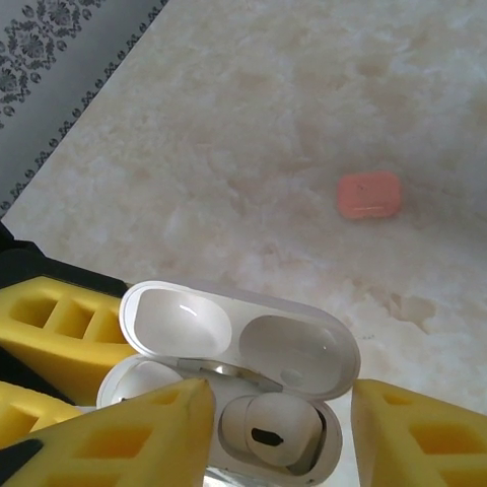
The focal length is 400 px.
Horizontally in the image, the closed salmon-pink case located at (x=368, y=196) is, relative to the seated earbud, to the right.
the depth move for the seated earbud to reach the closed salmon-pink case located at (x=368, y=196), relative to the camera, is farther
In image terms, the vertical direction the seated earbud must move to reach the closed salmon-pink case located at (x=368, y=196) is up.
